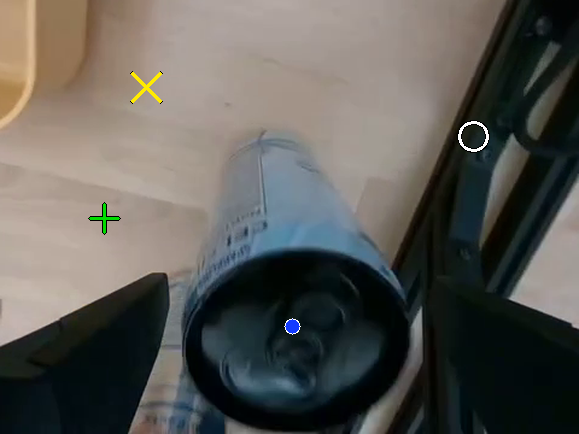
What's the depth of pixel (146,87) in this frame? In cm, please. 20.9 centimeters
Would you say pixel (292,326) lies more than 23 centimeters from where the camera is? No
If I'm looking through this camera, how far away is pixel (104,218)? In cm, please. 23.5 centimeters
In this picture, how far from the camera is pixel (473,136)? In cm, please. 21.5 centimeters
